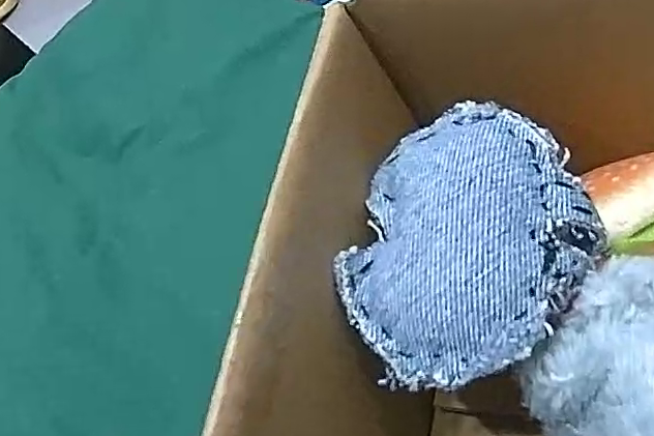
Input: What does the denim ear at (491, 239) measure across? Tell me briefly.
Output: Just about 5.5cm.
Input: In the actual world, the green cloth at (36, 310) is how far from the denim ear at (491, 239)? Answer in a sentence.
Output: That's roughly 26.1cm.
Input: Estimate how far from the lens the denim ear at (491, 239) is. Tell me briefly.
Output: About 14.6cm.
Input: Depth of the green cloth from the viewer? Tell me briefly.
Output: Maybe 34.4cm.
